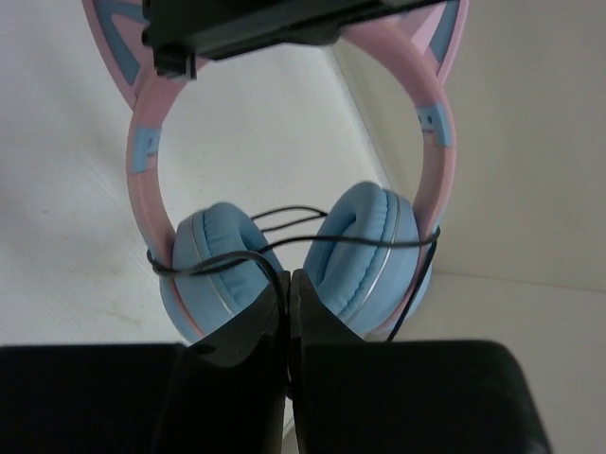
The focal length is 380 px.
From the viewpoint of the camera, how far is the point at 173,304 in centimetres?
20.3

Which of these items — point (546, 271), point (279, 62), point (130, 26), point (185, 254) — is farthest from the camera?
point (546, 271)

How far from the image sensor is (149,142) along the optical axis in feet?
0.605

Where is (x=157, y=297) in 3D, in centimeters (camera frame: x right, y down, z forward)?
(-18.0, 8.3, 45.5)

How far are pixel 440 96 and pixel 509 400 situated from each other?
17.6 cm

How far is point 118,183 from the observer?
1.390 feet

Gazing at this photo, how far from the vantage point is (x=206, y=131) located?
19.14 inches

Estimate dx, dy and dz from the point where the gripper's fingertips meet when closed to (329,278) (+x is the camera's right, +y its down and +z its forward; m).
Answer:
(0.018, 0.007, 0.055)

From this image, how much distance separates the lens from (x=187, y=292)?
0.200 m

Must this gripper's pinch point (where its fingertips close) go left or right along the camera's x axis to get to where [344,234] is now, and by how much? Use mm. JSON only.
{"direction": "right", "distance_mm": 27}

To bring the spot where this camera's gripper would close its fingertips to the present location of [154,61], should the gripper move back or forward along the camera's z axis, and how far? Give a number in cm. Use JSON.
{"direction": "back", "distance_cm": 3.4}

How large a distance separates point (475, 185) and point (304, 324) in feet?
1.954

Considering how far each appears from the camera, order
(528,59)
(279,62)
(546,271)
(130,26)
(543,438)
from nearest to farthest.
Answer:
(543,438) → (130,26) → (528,59) → (279,62) → (546,271)

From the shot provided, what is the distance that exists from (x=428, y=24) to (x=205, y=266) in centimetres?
16.0

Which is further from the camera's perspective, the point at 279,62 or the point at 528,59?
the point at 279,62

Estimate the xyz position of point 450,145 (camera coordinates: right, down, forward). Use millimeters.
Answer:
(73, -43, 188)

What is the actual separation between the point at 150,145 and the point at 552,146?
1.686 feet

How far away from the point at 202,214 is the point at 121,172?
0.267 meters

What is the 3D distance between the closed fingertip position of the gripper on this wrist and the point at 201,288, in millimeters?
70

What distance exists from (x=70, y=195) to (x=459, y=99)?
1.702ft

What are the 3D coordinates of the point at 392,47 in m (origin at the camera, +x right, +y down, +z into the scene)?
(0.041, -0.085, 0.173)

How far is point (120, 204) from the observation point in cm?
42.6

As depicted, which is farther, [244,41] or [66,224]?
[66,224]

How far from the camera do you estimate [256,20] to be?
91 millimetres

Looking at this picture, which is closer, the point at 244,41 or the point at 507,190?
the point at 244,41

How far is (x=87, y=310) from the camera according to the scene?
409 mm

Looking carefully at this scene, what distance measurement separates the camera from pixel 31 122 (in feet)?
1.223
